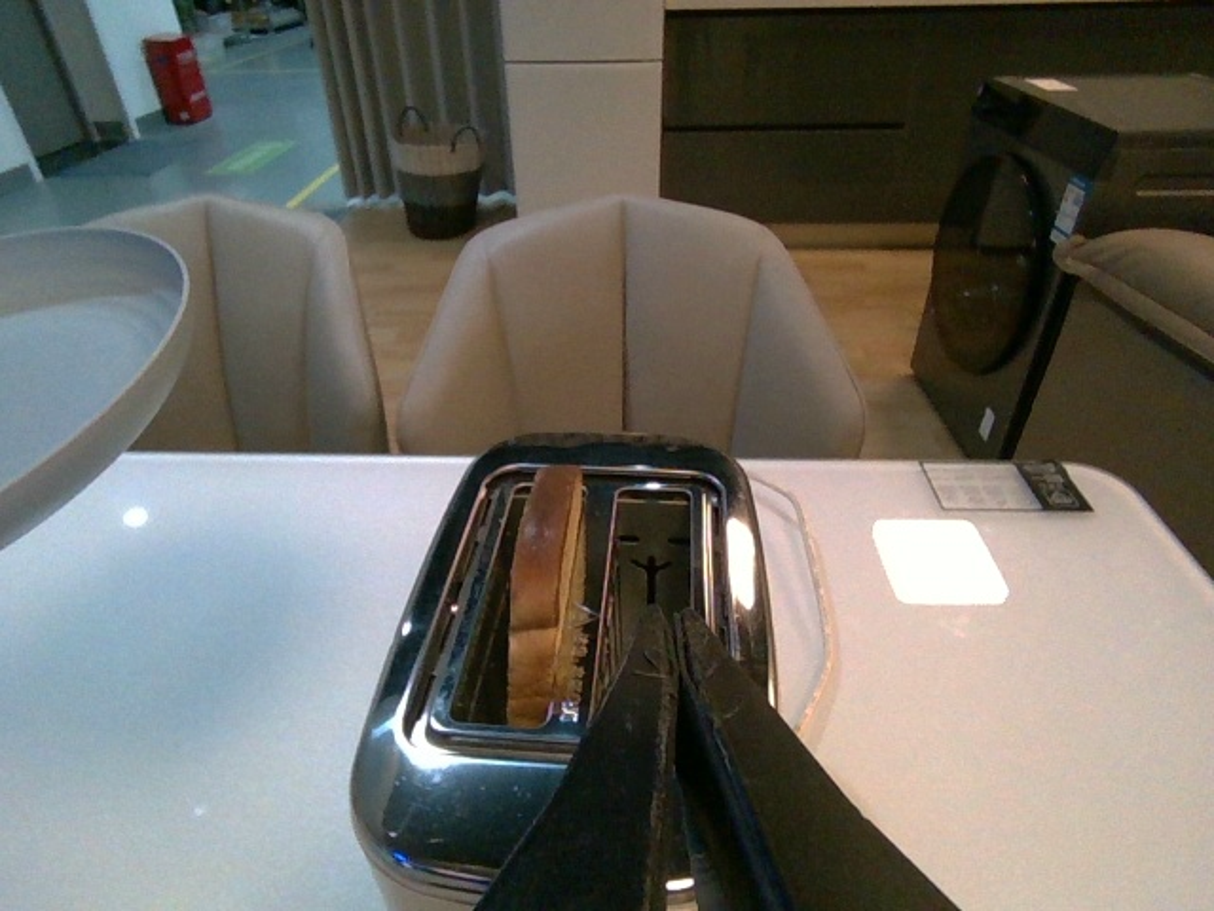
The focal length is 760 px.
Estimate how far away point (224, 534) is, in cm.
65.0
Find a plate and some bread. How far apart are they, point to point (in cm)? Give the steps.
Plate: at (95, 327), depth ~ 29.4 cm
Bread: at (551, 545), depth ~ 29.3 cm
Gap across the image ~ 19.8 cm
Depth gap = 29.4 - 29.3 = 0.1 cm
Total distance = sqrt(gap across the image**2 + depth gap**2) = sqrt(19.8**2 + 0.1**2) = 19.8 cm
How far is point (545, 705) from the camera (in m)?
0.283
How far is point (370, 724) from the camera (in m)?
0.278
